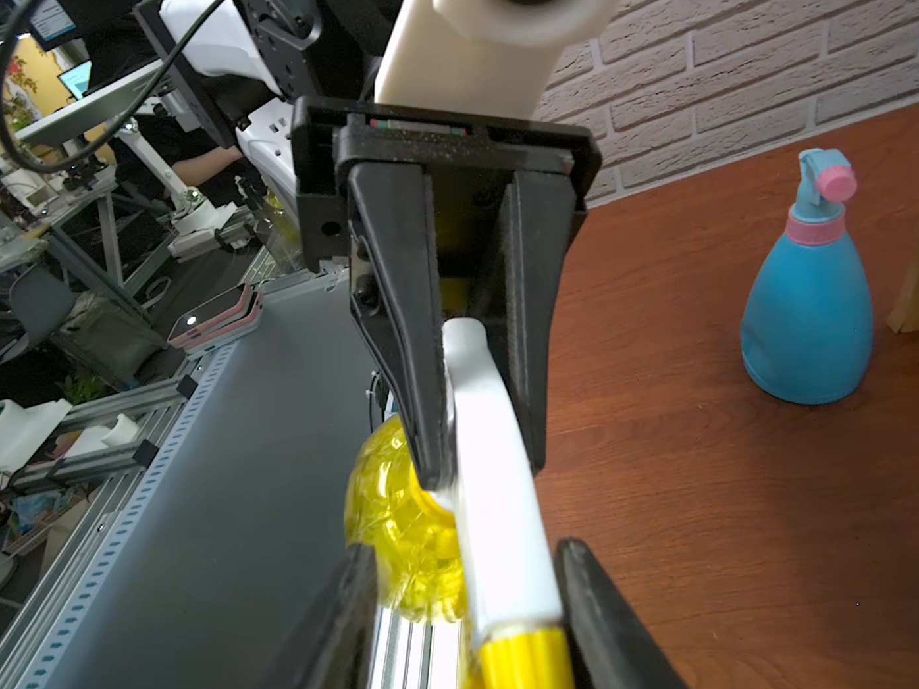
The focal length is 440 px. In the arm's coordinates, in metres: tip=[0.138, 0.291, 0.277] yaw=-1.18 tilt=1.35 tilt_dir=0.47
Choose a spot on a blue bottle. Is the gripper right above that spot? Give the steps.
Blue bottle: pixel (809, 307)
Where the gripper would land: (472, 568)
Gap right in the image ≈ 0.190 m
Gap up in the image ≈ 0.203 m
Image right, in the arm's axes = (cos(yaw), sin(yaw)) = (cos(-1.18), sin(-1.18)) = (0.381, -0.925)
Image up, in the arm's axes = (-sin(yaw), cos(yaw)) = (0.925, 0.381)
Move = gap right × image right + gap up × image up = 0.190 × (0.381, -0.925) + 0.203 × (0.925, 0.381) = (0.260, -0.098) m
Goal = tip + move = (0.138, 0.291) + (0.260, -0.098) = (0.398, 0.193) m
Length of the move = √(0.260² + (-0.098)²) = 0.278 m
Lined up (within 0.02 m)? 0.278 ≥ 0.02, so no
